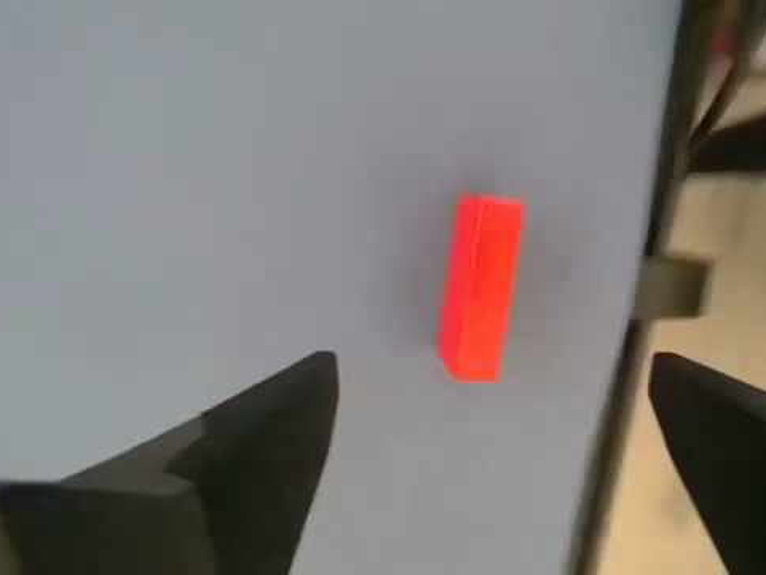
<question>find the forward offset of the red block from the fingertips along the gripper's axis
Report lengths in inches. Number only.</question>
<answer>2.7</answer>
